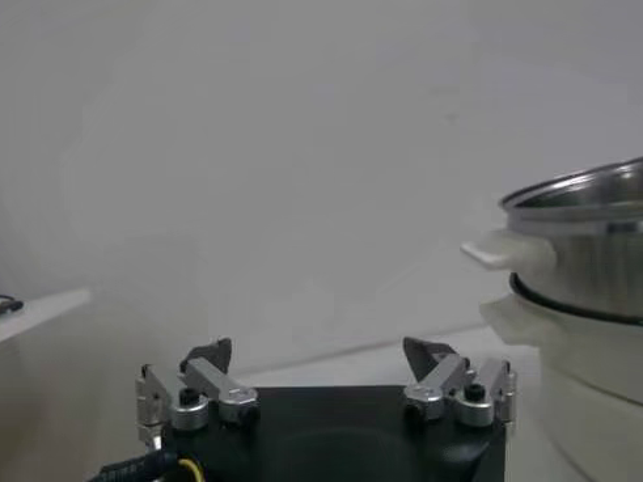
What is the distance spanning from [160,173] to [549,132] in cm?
59.7

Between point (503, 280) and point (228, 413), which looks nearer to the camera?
point (228, 413)

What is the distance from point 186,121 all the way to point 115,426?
0.556 metres

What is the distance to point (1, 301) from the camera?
54.3 cm

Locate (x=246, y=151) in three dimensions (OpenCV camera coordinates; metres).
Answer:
(-0.119, -0.141, 0.678)

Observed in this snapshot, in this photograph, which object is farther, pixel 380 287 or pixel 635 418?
pixel 380 287

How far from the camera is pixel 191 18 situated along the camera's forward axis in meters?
0.656

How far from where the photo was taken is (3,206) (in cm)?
70.7

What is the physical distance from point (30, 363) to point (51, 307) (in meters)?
0.323

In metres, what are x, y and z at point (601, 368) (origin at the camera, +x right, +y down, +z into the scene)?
(0.183, 0.083, 0.292)

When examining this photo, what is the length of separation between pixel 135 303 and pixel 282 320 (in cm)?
25.5

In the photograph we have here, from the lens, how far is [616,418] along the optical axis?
29.1 centimetres

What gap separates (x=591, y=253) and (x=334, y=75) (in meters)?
0.484

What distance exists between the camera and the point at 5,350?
2.439 feet

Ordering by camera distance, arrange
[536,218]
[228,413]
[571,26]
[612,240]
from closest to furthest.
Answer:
[228,413]
[612,240]
[536,218]
[571,26]

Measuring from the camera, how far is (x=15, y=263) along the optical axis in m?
0.720

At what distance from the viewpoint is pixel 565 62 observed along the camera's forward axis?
2.101 ft

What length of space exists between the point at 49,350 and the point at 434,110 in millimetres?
769

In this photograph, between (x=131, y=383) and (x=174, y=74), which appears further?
(x=131, y=383)

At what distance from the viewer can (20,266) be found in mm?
720

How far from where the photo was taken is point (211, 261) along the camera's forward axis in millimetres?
704

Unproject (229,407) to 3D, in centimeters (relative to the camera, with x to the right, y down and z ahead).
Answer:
(-3.3, 6.1, 15.4)

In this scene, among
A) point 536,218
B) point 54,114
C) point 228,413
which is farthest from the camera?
point 54,114
